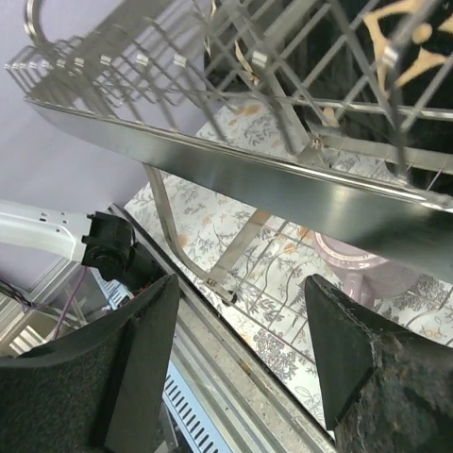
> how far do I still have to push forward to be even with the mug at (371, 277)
109 millimeters more.
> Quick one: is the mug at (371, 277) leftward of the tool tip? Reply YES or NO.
NO
